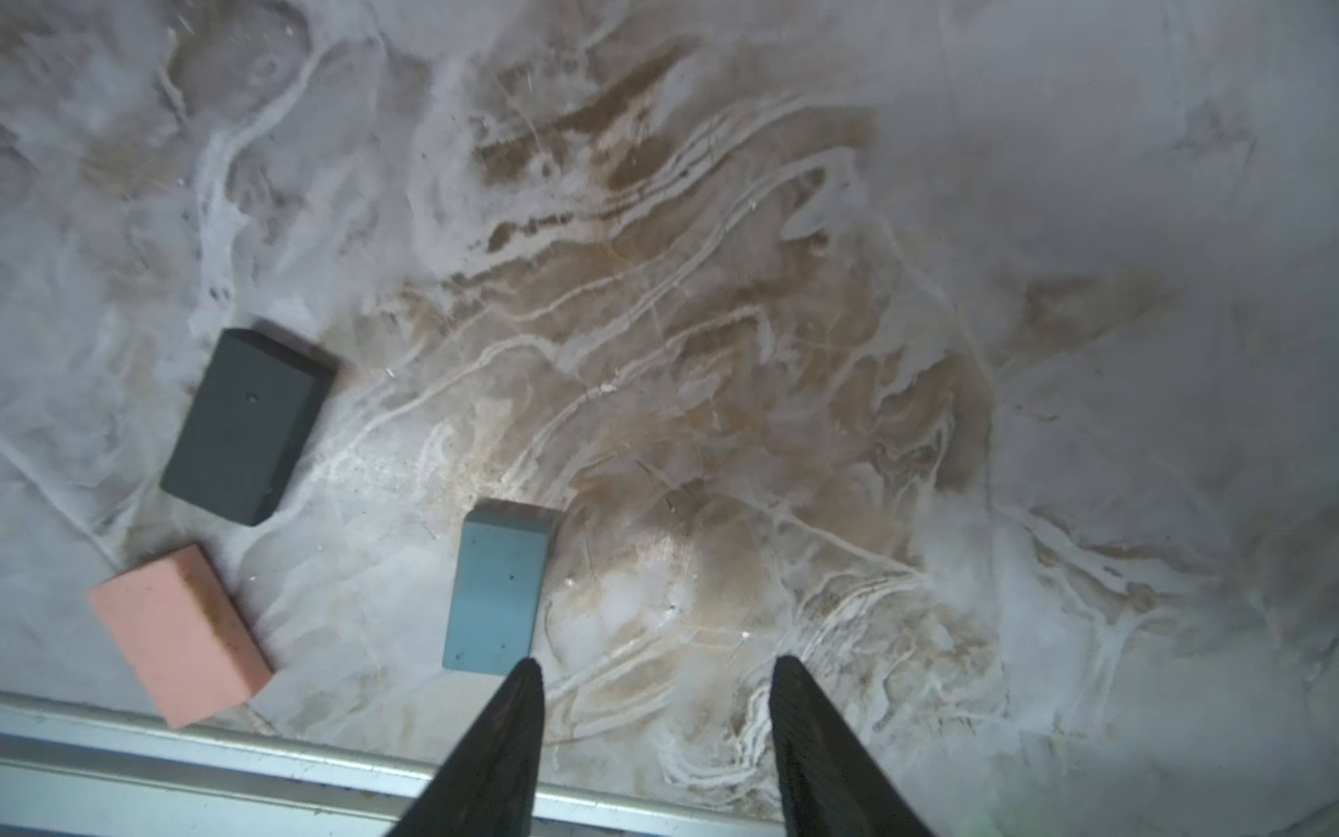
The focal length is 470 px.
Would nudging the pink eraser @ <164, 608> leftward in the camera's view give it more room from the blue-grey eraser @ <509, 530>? yes
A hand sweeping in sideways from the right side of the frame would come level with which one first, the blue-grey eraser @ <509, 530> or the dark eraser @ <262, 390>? the blue-grey eraser
